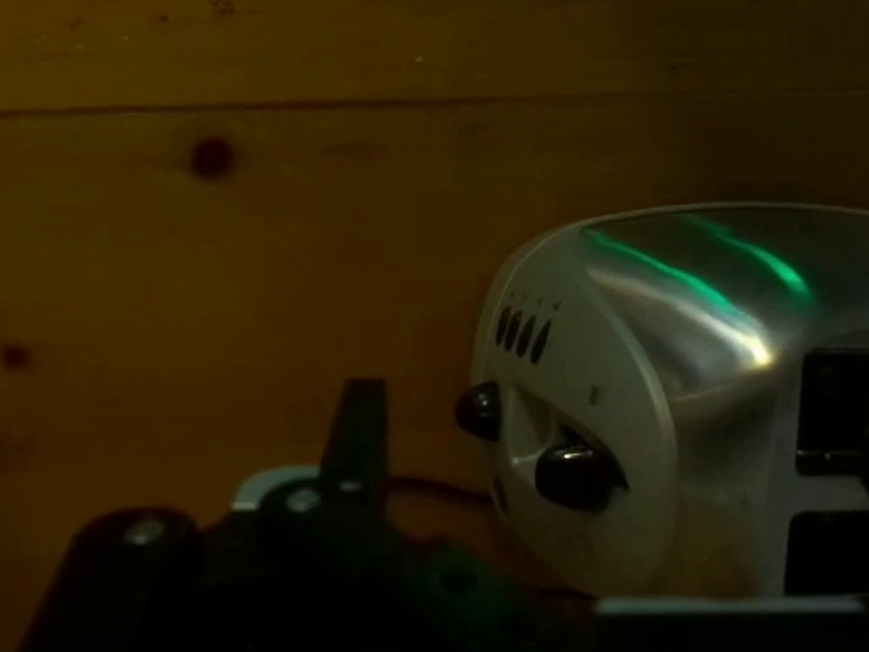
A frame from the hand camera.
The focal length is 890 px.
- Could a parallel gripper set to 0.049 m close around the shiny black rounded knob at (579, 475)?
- yes
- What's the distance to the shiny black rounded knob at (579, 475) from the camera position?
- 27.3 cm
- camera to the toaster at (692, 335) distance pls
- 27.3 cm
